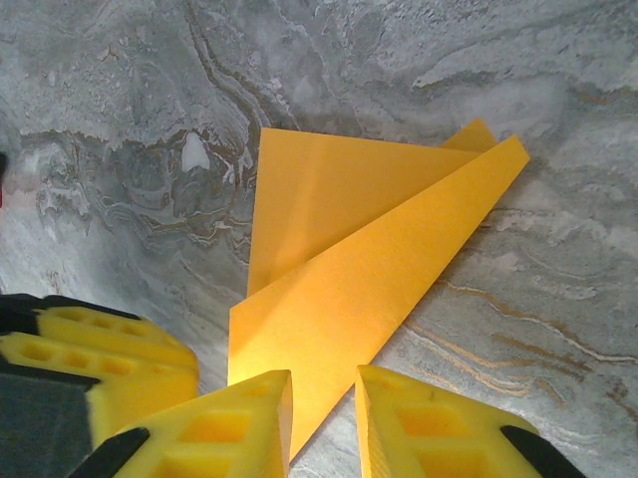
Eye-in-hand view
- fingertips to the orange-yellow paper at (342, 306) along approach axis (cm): 3
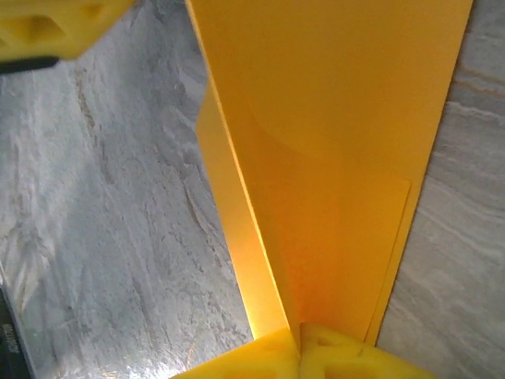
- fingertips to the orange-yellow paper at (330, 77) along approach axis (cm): 2
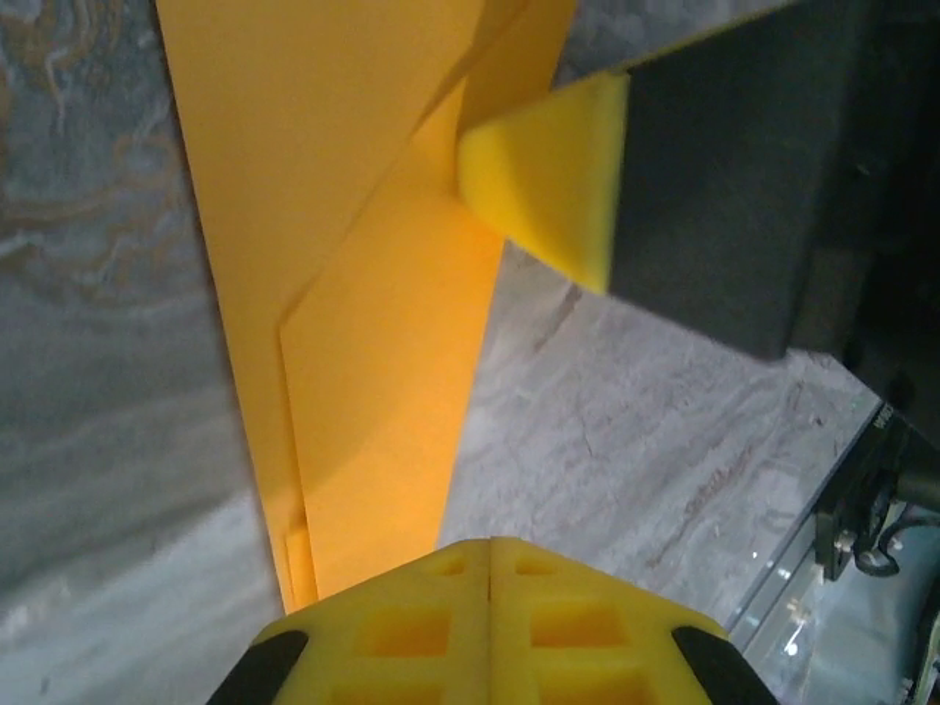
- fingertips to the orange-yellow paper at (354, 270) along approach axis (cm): 4
